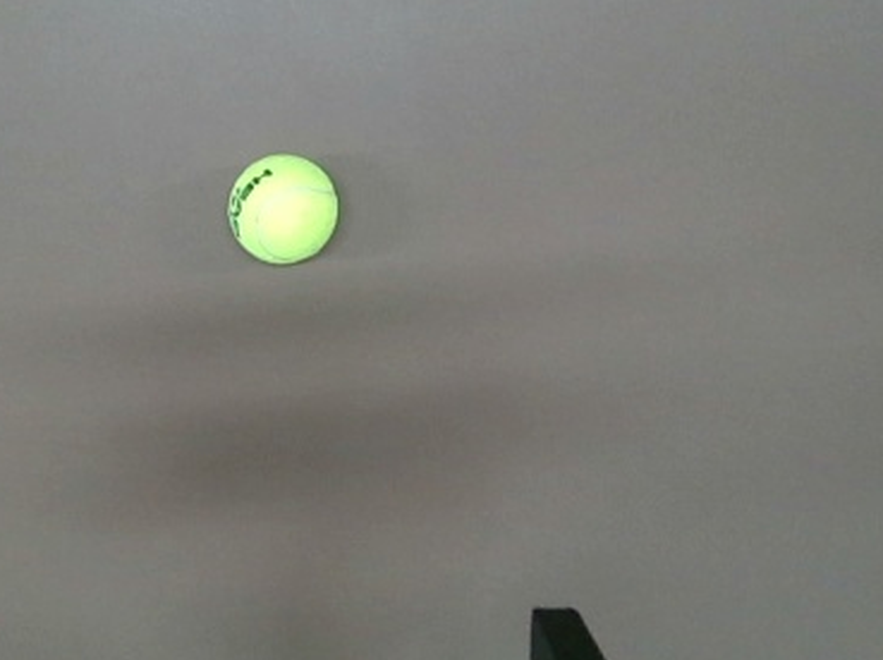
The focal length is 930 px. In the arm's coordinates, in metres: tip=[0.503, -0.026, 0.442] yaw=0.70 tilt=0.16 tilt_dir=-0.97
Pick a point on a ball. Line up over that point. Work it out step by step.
Ball: pixel (281, 209)
Where the gripper would land: (310, 218)
Offset right in the image ≈ -0.017 m
Offset up in the image ≈ 0.006 m
Image right, in the arm's axes = (cos(yaw), sin(yaw)) = (cos(0.70), sin(0.70)) = (0.765, 0.644)
Image up, in the arm's axes = (-sin(yaw), cos(yaw)) = (-0.644, 0.765)
Move = offset right * image right + offset up * image up = -0.017 * (0.765, 0.644) + 0.006 * (-0.644, 0.765) = (-0.017, -0.006) m
New position = tip + move = (0.503, -0.026) + (-0.017, -0.006) = (0.486, -0.032) m
Distance to move = sqrt((-0.017)^2 + (-0.006)^2) = 0.018 m
Already lined up (within 0.02 m)? 0.018 < 0.02, so yes
